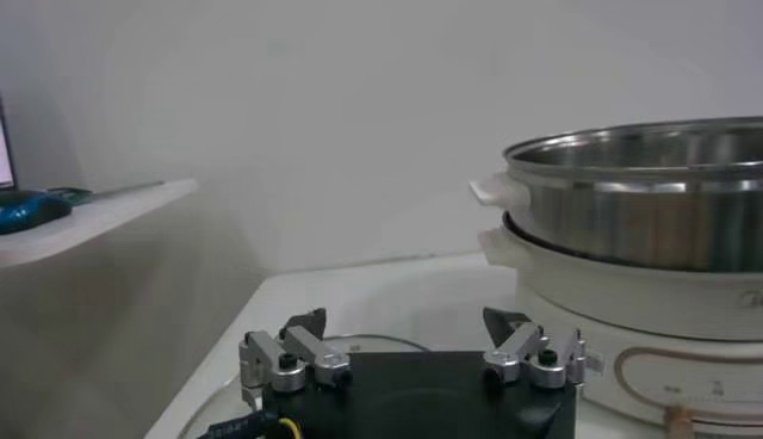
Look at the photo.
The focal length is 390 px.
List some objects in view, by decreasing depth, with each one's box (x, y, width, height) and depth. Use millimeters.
laptop: [0, 97, 17, 93], 613 mm
blue computer mouse: [0, 191, 72, 44], 383 mm
white electric cooker: [479, 228, 284, 209], 287 mm
stainless steel steamer pot: [471, 117, 292, 155], 248 mm

